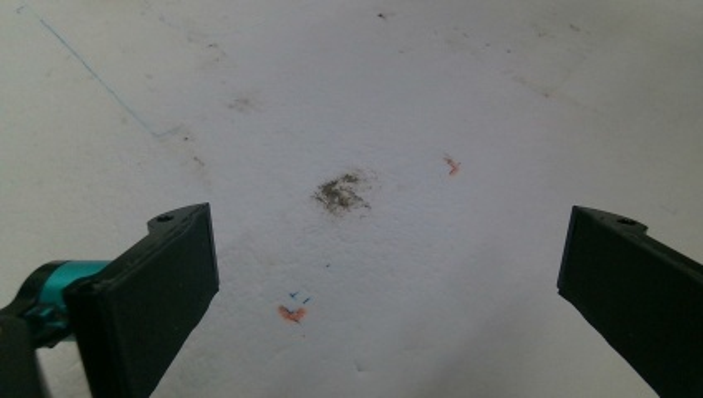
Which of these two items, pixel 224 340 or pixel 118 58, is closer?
pixel 224 340

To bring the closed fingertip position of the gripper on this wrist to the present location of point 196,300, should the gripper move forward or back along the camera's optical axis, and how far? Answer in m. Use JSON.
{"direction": "back", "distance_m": 0.032}

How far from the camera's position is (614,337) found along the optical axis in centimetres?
8.0

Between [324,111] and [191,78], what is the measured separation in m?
0.075

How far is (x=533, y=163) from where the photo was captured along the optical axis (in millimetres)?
179

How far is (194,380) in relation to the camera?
11.0cm

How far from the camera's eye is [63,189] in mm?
144

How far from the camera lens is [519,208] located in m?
0.162

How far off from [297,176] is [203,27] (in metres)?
0.134

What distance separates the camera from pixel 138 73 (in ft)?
0.626

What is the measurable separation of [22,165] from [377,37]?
198 mm

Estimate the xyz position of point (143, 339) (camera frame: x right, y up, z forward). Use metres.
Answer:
(-0.036, -0.024, 0.061)

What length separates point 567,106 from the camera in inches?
8.26

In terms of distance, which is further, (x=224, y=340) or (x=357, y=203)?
(x=357, y=203)

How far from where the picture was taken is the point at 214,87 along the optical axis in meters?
0.190

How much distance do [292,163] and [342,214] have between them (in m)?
0.035

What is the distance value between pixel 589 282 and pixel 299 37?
205 mm

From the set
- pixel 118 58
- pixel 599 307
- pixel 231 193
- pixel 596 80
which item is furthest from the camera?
pixel 596 80

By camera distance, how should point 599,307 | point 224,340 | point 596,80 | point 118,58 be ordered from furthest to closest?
point 596,80 → point 118,58 → point 224,340 → point 599,307

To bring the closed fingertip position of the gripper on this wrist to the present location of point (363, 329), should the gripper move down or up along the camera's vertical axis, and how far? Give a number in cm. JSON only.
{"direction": "down", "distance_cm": 3.7}

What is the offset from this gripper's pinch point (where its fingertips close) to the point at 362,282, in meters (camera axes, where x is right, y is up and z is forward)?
(-0.006, -0.024, 0.020)

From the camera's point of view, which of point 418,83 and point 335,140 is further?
point 418,83

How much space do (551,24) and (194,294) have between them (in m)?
0.308

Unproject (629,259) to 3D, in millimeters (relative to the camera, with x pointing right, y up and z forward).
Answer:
(59, -13, 76)

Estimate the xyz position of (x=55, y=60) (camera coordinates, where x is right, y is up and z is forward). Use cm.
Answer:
(-15.8, 7.4, 19.0)

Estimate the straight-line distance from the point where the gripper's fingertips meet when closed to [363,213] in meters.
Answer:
0.039

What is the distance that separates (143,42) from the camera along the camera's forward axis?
0.207 meters
